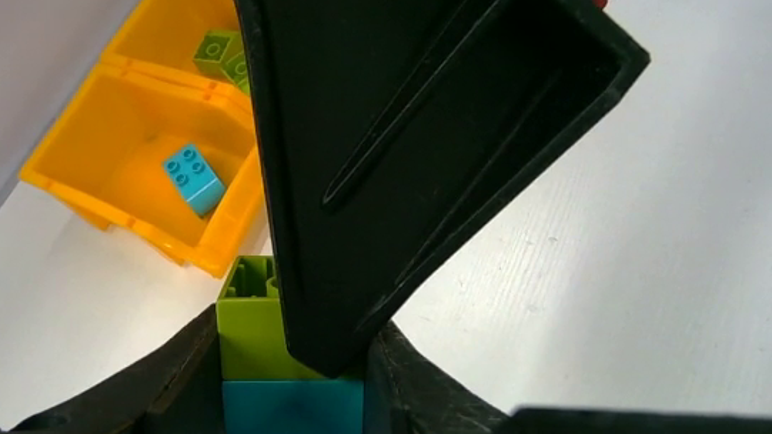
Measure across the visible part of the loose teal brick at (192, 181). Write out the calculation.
Physical span ≈ 3.1 cm
Opposite edges: (179, 192), (212, 168)
Span in the image = √((212 − 179)² + (192 − 168)²) = 41 px
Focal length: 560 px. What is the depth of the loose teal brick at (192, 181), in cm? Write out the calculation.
Depth = focal length × physical span / span in the image = 560 × 3.1 / 41 = 42.3 cm
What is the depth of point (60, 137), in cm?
44.8
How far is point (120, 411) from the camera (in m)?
0.08
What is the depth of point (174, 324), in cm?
43.9
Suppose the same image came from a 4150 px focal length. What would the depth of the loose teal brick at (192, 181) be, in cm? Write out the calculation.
Depth = focal length × physical span / span in the image = 4150 × 3.1 / 41 = 313.8 cm
